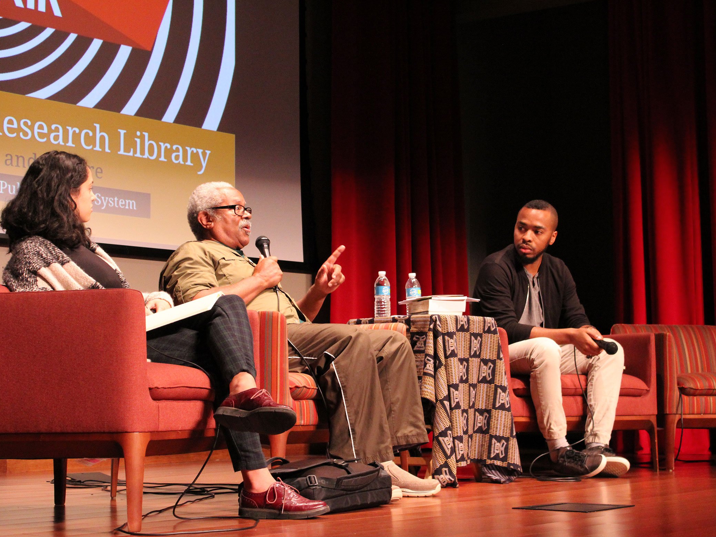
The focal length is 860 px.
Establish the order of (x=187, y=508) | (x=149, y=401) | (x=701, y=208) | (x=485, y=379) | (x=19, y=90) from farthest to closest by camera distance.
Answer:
1. (x=701, y=208)
2. (x=19, y=90)
3. (x=485, y=379)
4. (x=187, y=508)
5. (x=149, y=401)

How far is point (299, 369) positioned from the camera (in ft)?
8.87

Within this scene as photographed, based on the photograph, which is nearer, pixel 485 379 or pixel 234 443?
pixel 234 443

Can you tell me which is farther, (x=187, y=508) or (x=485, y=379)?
(x=485, y=379)

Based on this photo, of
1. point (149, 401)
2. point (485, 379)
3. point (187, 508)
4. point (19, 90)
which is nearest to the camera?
point (149, 401)

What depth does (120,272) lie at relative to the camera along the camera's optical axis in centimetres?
234

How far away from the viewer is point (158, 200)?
4.11 metres

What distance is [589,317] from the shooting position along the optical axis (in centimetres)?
540

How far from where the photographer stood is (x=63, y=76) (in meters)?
3.85

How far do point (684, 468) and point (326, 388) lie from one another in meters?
1.92

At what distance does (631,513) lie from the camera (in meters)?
2.06

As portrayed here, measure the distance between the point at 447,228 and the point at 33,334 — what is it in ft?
11.9

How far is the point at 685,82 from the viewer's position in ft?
15.8

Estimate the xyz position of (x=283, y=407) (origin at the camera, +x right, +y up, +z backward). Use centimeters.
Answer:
(-17, -32, -195)

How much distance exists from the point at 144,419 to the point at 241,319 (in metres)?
0.36

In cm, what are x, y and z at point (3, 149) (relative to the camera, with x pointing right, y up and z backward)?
(-147, 50, -356)

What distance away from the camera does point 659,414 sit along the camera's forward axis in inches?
148

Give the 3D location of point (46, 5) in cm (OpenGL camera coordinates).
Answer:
(-137, 116, -378)

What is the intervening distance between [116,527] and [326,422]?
0.85 m

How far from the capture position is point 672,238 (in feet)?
15.6

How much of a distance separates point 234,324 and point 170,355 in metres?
0.21

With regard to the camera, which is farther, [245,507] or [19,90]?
[19,90]

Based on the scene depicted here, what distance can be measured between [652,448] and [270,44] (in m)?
2.85
